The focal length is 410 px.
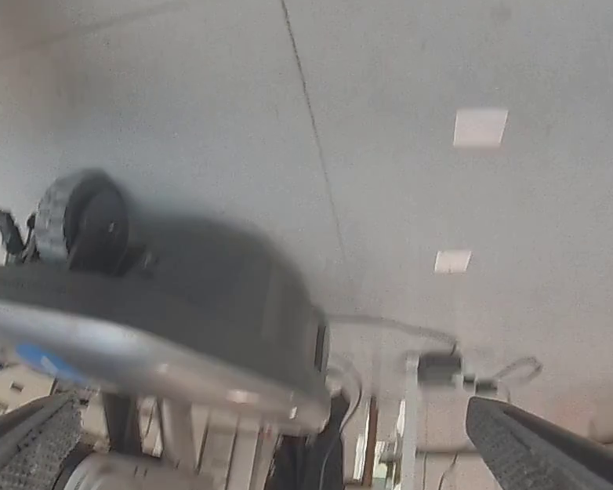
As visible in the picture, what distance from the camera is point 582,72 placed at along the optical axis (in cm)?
31.8

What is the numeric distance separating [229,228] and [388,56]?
1.116ft

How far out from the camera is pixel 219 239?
0.59 metres

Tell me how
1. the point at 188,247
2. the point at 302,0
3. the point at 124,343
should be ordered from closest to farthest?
1. the point at 302,0
2. the point at 124,343
3. the point at 188,247

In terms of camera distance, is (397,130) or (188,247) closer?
(397,130)

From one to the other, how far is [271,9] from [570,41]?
260mm

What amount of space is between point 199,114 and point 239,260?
0.783ft

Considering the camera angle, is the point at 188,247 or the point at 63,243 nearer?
the point at 63,243

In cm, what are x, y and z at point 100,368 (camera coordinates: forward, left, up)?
(40.3, 22.1, -13.8)

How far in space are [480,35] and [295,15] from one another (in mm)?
157

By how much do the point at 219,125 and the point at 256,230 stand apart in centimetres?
19.8

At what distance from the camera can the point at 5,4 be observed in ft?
0.96

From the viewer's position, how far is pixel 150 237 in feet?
1.95

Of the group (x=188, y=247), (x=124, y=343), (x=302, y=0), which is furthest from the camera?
(x=188, y=247)

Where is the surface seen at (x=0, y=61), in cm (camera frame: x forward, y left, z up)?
(35.5, 34.3, 20.2)

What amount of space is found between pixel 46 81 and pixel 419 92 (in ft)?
1.31

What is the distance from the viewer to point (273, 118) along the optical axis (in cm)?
40.8

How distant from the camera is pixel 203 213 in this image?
564 mm

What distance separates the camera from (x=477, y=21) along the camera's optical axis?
291 mm

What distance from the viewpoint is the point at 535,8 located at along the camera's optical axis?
27.3 cm

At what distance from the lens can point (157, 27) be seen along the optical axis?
1.050 ft

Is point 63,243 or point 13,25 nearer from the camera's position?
point 13,25

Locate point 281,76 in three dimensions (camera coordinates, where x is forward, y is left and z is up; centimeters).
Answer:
(36.1, 2.3, 15.7)
